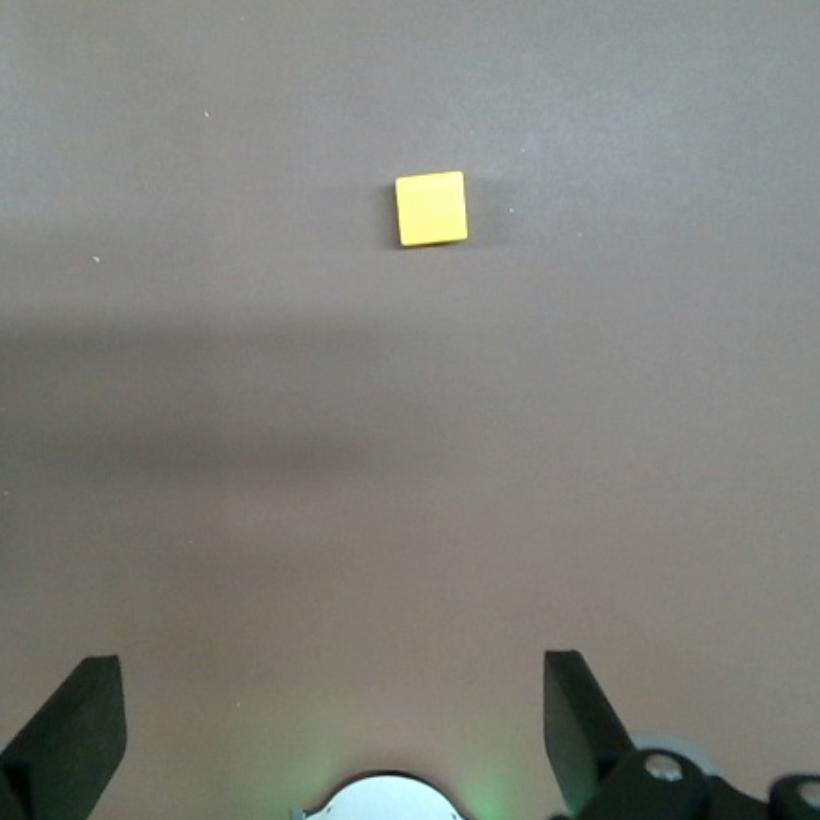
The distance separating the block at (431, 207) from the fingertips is 42.6 cm.
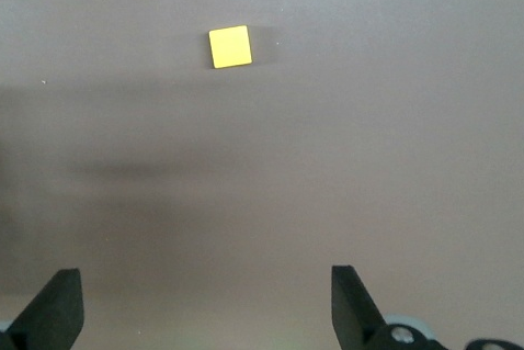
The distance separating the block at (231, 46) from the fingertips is 42.7 cm.
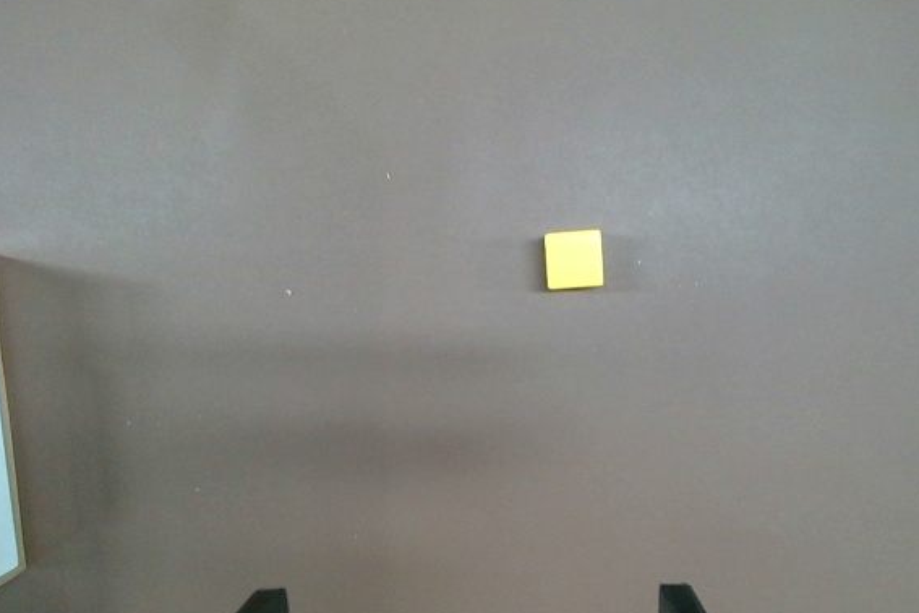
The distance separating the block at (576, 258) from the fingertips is 43.5 cm.
